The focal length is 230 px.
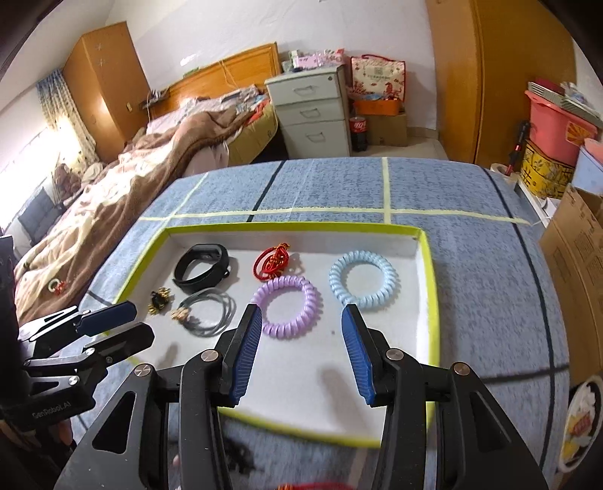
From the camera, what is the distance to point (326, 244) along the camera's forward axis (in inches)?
7.82

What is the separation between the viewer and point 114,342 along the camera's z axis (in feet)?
0.333

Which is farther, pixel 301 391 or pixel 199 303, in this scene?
pixel 199 303

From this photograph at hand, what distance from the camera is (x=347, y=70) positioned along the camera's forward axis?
1097mm

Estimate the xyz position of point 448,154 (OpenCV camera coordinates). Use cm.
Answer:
(88.8, -58.9, 108.9)

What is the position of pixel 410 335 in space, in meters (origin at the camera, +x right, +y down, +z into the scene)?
(0.077, 0.057, 0.141)

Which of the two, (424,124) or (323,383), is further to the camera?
(424,124)

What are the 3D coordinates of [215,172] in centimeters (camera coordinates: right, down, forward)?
(-15.8, -15.1, 39.3)

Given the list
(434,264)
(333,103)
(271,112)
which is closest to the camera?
(434,264)

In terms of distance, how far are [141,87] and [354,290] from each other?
266.6 cm

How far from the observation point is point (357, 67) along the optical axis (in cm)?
105.3

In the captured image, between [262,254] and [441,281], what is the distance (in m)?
0.156

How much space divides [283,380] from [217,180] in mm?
331

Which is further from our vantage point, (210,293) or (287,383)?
(210,293)

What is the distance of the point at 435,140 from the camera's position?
1326mm

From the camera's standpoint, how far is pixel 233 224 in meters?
0.217

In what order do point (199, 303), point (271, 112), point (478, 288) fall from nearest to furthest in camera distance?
point (478, 288), point (199, 303), point (271, 112)

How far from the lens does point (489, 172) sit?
0.233 m

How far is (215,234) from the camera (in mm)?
230

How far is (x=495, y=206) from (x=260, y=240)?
0.269m

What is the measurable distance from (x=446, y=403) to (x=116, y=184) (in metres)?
1.345

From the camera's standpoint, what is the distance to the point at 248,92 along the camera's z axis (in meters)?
1.248

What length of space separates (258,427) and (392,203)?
239mm
